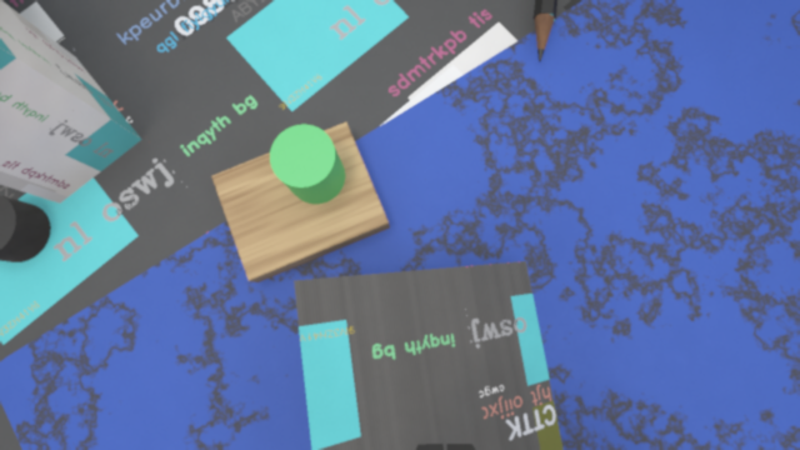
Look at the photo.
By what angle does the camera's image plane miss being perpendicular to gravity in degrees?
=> 11 degrees
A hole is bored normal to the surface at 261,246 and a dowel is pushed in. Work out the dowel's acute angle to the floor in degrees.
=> 90 degrees
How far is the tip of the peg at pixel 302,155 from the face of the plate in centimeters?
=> 2.7 cm
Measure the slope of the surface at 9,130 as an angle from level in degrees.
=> 90 degrees
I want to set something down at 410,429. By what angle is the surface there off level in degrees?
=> 36 degrees
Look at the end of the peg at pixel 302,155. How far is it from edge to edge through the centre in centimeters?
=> 2.4 cm
